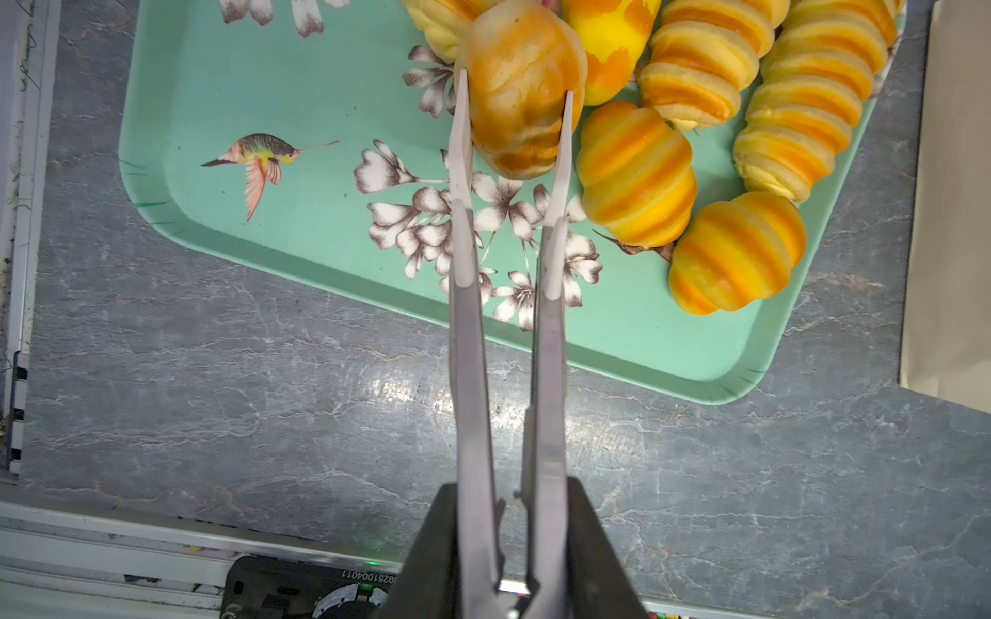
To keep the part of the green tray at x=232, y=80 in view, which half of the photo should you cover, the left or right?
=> Right.
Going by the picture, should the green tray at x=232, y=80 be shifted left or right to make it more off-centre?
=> Left.
